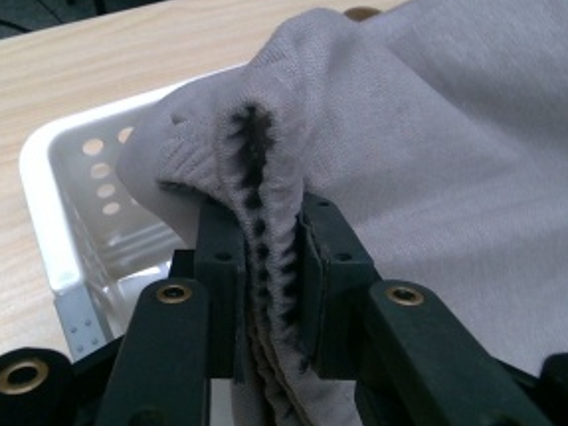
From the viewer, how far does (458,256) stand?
114 millimetres

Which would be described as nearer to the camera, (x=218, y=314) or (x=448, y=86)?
(x=218, y=314)

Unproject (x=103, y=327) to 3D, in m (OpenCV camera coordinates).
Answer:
(-0.055, 0.035, 0.125)

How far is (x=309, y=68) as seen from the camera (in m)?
0.095

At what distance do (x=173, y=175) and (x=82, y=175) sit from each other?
0.327ft

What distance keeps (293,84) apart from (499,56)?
0.228 ft

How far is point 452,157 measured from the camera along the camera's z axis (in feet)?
0.389

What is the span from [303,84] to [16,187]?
207 millimetres

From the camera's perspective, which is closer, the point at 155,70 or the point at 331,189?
the point at 331,189

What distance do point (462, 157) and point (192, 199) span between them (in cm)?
7.2

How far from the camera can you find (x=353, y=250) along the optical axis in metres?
0.078

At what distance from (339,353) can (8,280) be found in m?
0.194

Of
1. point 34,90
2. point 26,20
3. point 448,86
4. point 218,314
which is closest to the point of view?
point 218,314

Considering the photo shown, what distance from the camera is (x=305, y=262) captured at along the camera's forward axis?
83 millimetres

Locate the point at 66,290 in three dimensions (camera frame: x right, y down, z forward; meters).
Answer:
(-0.067, 0.024, 0.124)

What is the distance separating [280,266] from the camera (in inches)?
3.44

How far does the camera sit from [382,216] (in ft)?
0.364

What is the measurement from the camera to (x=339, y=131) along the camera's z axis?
100 mm

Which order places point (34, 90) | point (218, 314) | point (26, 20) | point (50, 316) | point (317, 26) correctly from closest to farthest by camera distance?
point (218, 314), point (317, 26), point (50, 316), point (34, 90), point (26, 20)

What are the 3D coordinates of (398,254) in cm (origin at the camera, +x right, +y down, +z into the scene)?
(2.7, 1.0, 10.8)

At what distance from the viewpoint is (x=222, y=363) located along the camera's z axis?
3.07 inches

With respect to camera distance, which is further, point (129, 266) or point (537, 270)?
point (129, 266)
